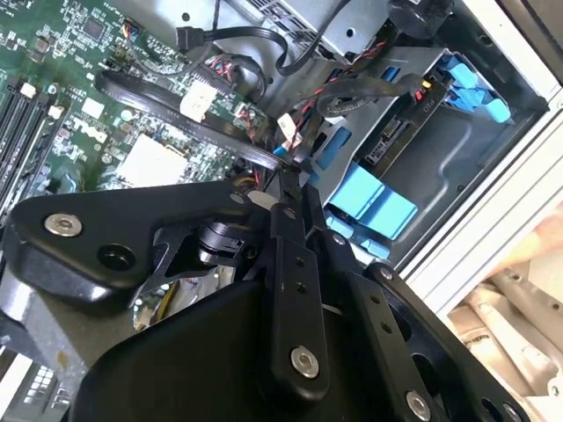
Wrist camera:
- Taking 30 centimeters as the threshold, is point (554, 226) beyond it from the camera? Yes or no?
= Yes
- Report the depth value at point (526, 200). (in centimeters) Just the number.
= 43.1
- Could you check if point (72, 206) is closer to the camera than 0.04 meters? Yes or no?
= No
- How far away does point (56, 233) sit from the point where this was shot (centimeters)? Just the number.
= 6.6
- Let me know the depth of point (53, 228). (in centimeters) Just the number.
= 6.7
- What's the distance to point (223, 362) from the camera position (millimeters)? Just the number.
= 65
